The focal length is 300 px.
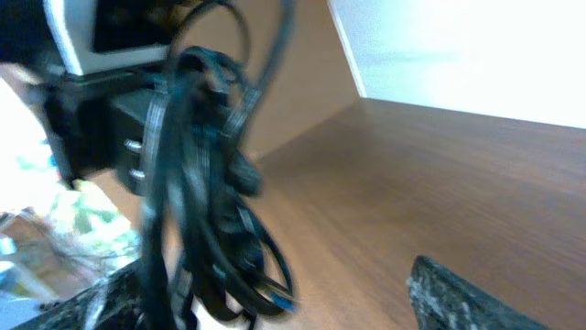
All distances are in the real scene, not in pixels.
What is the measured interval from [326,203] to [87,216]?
90.28 inches

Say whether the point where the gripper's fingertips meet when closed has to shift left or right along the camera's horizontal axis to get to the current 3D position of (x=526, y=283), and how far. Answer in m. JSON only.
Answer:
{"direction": "right", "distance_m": 0.244}

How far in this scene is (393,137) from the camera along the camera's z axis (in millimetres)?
688

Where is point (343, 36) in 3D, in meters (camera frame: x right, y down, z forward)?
(0.163, -0.388, 0.903)

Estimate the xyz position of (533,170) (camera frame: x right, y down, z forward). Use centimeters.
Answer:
(35.3, 0.9, 42.7)

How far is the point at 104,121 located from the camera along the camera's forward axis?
0.158 m

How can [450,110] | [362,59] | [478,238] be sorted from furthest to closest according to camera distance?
[362,59], [450,110], [478,238]

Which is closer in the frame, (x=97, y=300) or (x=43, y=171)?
(x=97, y=300)

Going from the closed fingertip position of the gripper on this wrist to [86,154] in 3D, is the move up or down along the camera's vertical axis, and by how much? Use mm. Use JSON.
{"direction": "up", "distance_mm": 40}

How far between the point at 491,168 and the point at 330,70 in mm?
584

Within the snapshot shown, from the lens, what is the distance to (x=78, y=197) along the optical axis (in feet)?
7.022

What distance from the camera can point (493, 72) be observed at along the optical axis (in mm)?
539

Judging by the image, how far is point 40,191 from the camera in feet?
6.683

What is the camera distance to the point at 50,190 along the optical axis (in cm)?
206.4

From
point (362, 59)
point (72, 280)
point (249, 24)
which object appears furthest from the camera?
point (72, 280)

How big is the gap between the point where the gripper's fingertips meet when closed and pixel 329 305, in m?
0.329

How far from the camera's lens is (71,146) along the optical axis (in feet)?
0.520

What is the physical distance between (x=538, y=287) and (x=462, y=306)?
325 millimetres

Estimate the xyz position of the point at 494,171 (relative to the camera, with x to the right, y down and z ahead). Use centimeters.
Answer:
(31.7, 1.3, 45.6)

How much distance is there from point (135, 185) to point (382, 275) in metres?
0.327

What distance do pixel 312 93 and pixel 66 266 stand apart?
2.354 metres

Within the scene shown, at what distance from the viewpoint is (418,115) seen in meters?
0.721

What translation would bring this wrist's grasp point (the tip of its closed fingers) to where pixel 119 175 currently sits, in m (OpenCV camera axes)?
(-0.103, -0.028, 0.083)

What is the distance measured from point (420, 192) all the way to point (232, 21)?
0.626m

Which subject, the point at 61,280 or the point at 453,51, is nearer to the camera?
the point at 453,51

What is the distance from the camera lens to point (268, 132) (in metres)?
0.911
